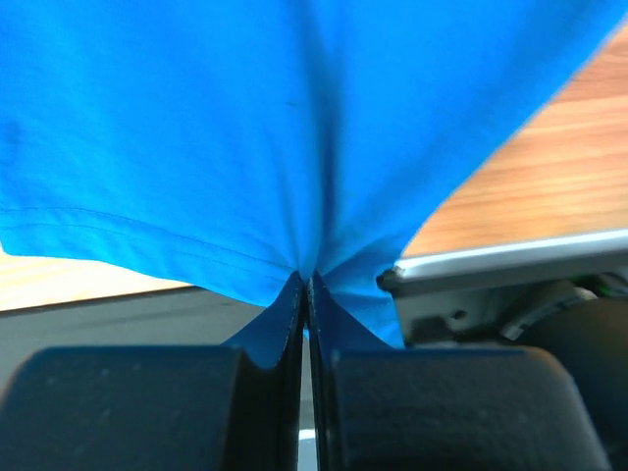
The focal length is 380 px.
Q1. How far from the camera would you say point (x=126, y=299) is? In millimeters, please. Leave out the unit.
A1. 154

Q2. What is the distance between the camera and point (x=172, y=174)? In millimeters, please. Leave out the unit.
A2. 125

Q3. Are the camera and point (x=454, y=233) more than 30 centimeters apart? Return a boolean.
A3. False

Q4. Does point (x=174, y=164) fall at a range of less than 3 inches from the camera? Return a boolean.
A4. False

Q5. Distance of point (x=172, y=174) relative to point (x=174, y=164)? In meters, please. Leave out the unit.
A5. 0.004

